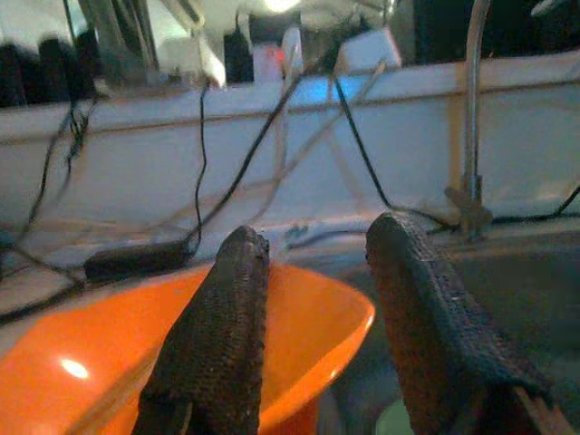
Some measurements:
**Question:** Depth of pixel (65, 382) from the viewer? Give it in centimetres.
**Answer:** 22.8 centimetres

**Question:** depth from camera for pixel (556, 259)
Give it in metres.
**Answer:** 0.458 metres

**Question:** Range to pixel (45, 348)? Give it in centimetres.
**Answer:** 24.0 centimetres

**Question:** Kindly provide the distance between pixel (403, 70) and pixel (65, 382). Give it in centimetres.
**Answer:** 48.0 centimetres

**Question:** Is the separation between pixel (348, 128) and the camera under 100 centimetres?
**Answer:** Yes

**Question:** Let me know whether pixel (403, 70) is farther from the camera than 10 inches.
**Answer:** Yes

